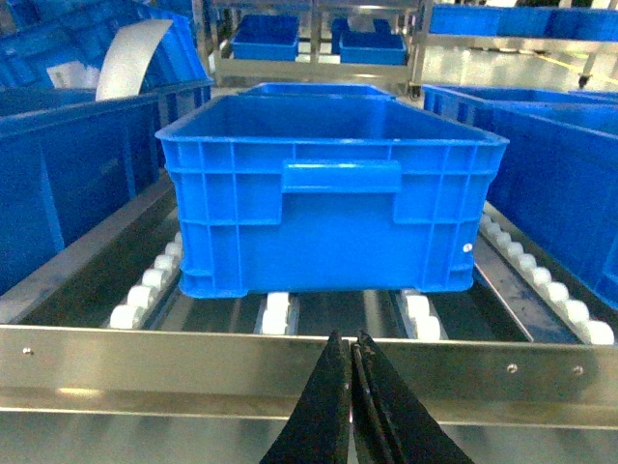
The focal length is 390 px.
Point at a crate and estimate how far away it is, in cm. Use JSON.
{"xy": [307, 193], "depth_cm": 34.7}
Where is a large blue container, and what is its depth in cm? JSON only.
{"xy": [78, 157], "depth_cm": 46.4}
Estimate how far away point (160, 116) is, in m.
0.719
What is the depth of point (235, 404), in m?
0.347
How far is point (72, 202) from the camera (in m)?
0.461
